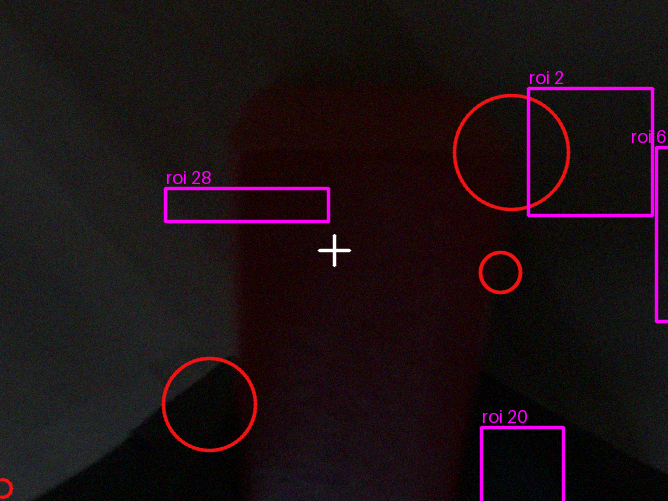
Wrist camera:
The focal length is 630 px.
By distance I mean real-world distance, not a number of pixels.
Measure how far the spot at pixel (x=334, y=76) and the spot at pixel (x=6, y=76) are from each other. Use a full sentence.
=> distance from the spot at pixel (x=334, y=76) to the spot at pixel (x=6, y=76) is roughly 5.0cm
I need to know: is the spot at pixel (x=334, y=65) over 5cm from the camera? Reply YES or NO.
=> YES
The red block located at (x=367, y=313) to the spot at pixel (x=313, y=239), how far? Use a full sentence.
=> The distance from the red block located at (x=367, y=313) to the spot at pixel (x=313, y=239) is 1.1cm.
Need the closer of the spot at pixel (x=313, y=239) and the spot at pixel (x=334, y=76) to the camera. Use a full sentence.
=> Looking at the spot at pixel (x=313, y=239) and the spot at pixel (x=334, y=76), what sits nearer the lens is the spot at pixel (x=313, y=239).
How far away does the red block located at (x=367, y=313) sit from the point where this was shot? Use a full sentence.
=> The red block located at (x=367, y=313) is at a depth of 7.5cm.
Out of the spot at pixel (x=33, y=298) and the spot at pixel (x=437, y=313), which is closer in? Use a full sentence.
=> Between the spot at pixel (x=33, y=298) and the spot at pixel (x=437, y=313), the one more in the foreground is the spot at pixel (x=437, y=313).
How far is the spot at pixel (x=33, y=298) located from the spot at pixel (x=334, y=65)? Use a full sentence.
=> Measured in 3D, the distance from the spot at pixel (x=33, y=298) to the spot at pixel (x=334, y=65) is 6.7cm.
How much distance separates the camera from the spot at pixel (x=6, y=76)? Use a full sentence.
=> The estimated depth of the spot at pixel (x=6, y=76) from the camera is 9.3cm.
